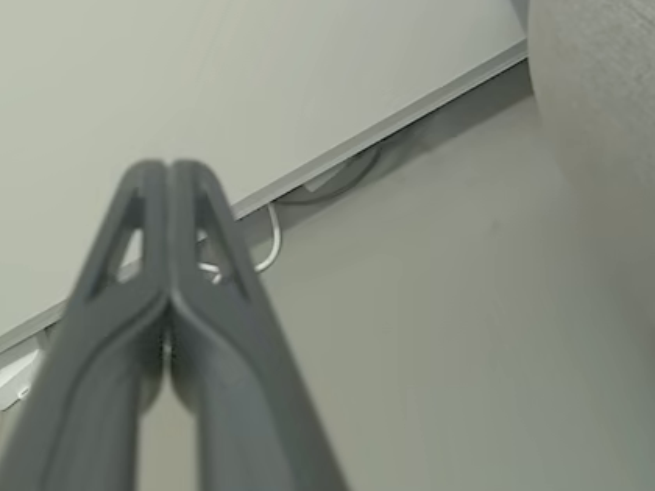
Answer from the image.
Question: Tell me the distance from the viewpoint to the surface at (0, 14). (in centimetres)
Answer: 62.8 cm.

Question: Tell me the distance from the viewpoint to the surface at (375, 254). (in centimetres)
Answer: 80.4 cm.

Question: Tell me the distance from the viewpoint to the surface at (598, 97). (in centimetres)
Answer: 37.2 cm.

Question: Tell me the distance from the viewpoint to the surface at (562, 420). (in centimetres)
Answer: 61.6 cm.

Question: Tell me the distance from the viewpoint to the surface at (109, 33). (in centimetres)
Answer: 66.6 cm.

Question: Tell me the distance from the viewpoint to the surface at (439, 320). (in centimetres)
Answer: 72.1 cm.

